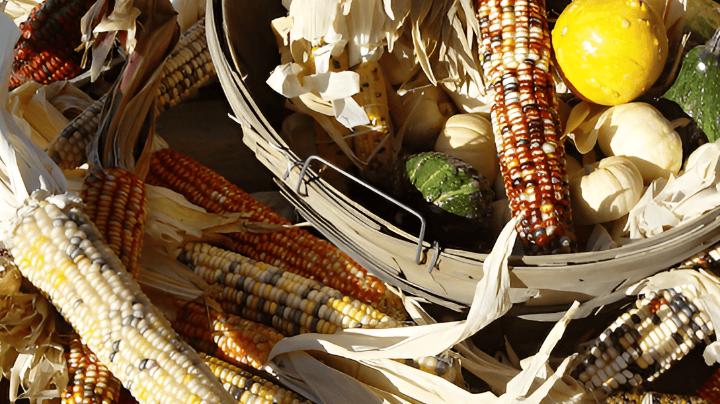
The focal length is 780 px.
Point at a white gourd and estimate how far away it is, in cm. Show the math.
Pixel: (641, 138)
Edges: (602, 113), (680, 165)
Apparent size = sqrt((680 - 602)^2 + (165 - 113)^2) = 94 px
Actual size: about 5.5 cm
Depth = focal length * actual size / apparent size = 780 * 5.5 / 94 = 45.6 cm
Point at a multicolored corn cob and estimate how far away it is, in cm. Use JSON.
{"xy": [522, 89], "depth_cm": 45.7}
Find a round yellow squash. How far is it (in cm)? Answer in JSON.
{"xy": [609, 45], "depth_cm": 44.8}
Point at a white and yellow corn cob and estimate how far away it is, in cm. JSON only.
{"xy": [676, 309], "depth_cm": 41.7}
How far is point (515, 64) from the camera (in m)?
0.464
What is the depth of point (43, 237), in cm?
39.3
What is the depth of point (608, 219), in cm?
44.5
